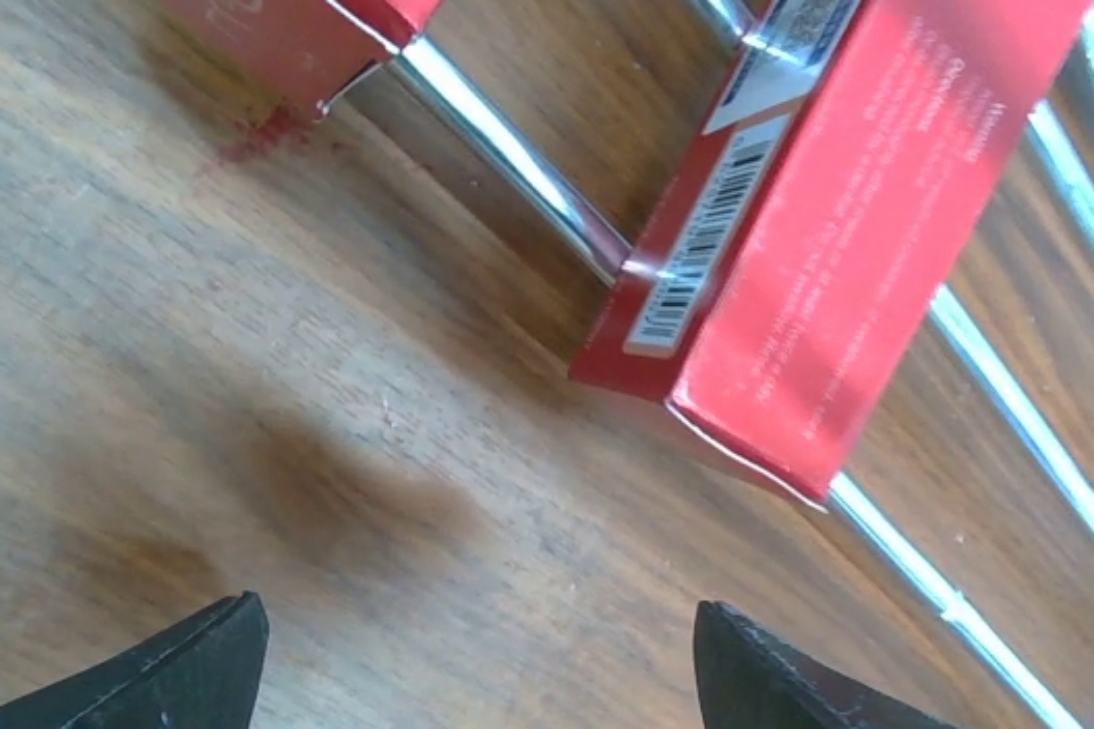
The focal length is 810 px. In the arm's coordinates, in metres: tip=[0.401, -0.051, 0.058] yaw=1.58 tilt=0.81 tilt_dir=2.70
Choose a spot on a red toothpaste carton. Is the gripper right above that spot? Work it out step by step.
Red toothpaste carton: pixel (827, 195)
Where the gripper would land: (404, 569)
Gap right in the image ≈ 0.048 m
Gap up in the image ≈ 0.074 m
Image right, in the arm's axes = (cos(yaw), sin(yaw)) = (cos(1.58), sin(1.58)) = (-0.009, 1.000)
Image up, in the arm's axes = (-sin(yaw), cos(yaw)) = (-1.000, -0.009)
Move = gap right · image right + gap up · image up = 0.048 · (-0.009, 1.000) + 0.074 · (-1.000, -0.009) = (-0.074, 0.047) m
Goal = tip + move = (0.401, -0.051) + (-0.074, 0.047) = (0.327, -0.004) m
Length of the move = √((-0.074)² + 0.047²) = 0.088 m
Lined up (within 0.02 m)? 0.088 ≥ 0.02, so no
